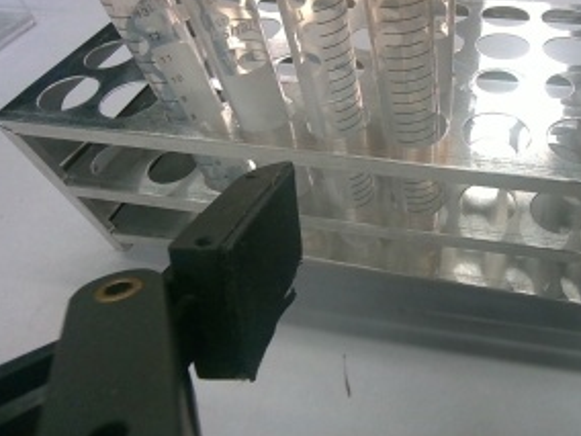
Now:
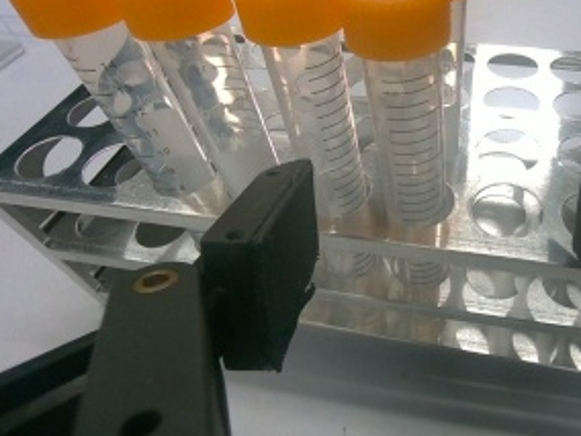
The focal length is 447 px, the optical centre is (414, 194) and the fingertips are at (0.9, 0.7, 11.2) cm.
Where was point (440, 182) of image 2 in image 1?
[434, 105]
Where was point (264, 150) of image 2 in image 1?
[269, 74]
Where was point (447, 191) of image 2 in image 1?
[440, 118]
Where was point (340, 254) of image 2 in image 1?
[340, 177]
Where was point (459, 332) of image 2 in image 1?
[455, 264]
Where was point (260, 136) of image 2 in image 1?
[265, 59]
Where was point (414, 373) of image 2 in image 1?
[411, 308]
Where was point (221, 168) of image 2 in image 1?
[229, 92]
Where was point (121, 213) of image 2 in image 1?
[136, 141]
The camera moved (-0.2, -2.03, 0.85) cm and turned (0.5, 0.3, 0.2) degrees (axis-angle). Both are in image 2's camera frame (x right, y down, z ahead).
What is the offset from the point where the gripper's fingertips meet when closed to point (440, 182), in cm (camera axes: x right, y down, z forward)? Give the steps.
Match in image 1: (434, 105)
Lens distortion: small
Corrected for the turn = (434, 105) rotated by (-0.5, -0.3, -0.2) degrees = (431, 109)
Parallax in y = 109 - 182 = -73 px
Pixels from centre = 109 - 194 = -85 px
Depth = (focal length * move down - pixels from centre * move ahead) / parallax = (447 * (-2.03) - (-85) * 0.85) / (-73) = (-907.41 - (-72.25)) / (-73) = -835.16 / (-73) = 11.4 cm
Right of the camera = (x - centre x) * depth / focal length = (440 - 414) * 11.4 / 447 = 0.7 cm
Down from the camera = (y - centre y) * depth / focal length = (182 - 194) * 11.4 / 447 = -0.3 cm
From the fingertips = (right, down, depth) - fingertips = (0.7, -0.3, 11.4) - (0.9, 0.7, 11.2) = (-0.2, -1.0, 0.2) cm
Would the fingertips close on that exact spot? yes
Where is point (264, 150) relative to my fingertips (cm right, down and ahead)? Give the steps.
Match in image 1: (269, 74)
Lens distortion: small
Corrected for the turn = (269, 74) rotated by (-0.5, -0.3, -0.2) degrees = (266, 78)
Parallax in y = 78 - 150 = -72 px
Pixels from centre = 78 - 194 = -116 px
Depth = (focal length * move down - pixels from centre * move ahead) / parallax = (447 * (-2.03) - (-116) * 0.85) / (-72) = (-907.41 - (-98.6)) / (-72) = -808.81 / (-72) = 11.2 cm
Right of the camera = (x - centre x) * depth / focal length = (264 - 414) * 11.2 / 447 = -3.8 cm
Down from the camera = (y - centre y) * depth / focal length = (150 - 194) * 11.2 / 447 = -1.1 cm
From the fingertips = (right, down, depth) - fingertips = (-3.8, -1.1, 11.2) - (0.9, 0.7, 11.2) = (-4.7, -1.8, 0.0) cm
Would the fingertips close on that exact spot? maybe
